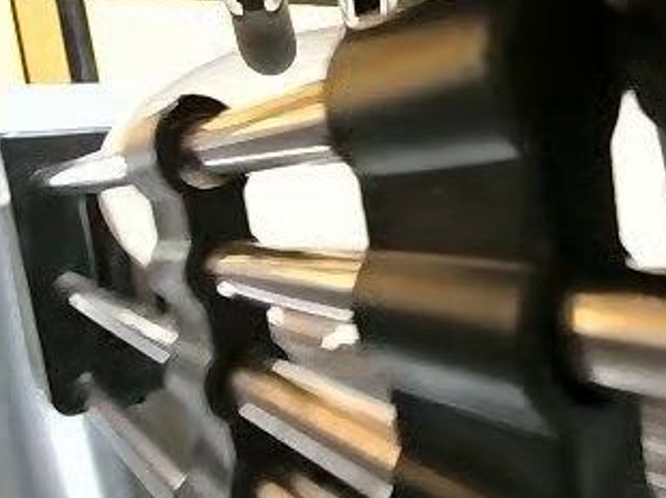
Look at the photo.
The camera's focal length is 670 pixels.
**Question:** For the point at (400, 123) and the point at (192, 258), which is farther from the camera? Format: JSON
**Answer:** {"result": "point at (192, 258)"}

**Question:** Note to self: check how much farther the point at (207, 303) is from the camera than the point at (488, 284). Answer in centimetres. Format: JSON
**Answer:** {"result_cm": 6.7}

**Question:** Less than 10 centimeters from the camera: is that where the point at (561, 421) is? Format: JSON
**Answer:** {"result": true}

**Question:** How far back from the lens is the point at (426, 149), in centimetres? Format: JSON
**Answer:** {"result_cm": 6.6}

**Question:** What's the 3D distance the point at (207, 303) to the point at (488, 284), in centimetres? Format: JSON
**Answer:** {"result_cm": 7.7}

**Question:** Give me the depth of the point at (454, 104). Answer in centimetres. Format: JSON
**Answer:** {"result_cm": 6.0}

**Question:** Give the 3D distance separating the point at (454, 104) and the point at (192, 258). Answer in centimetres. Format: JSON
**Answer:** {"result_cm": 7.6}

